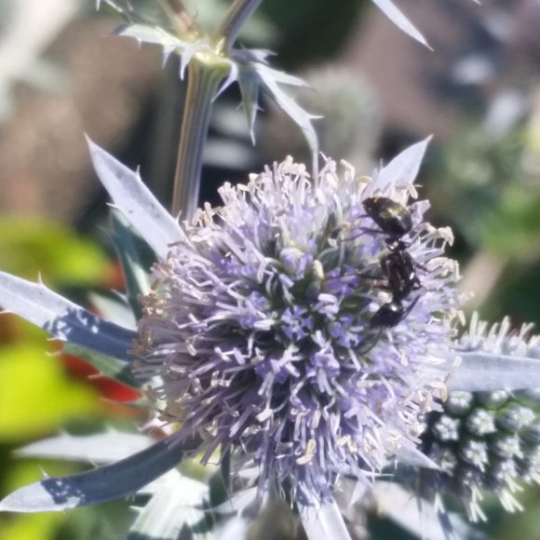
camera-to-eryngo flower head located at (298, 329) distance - 4 inches
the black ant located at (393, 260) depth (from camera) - 4 inches
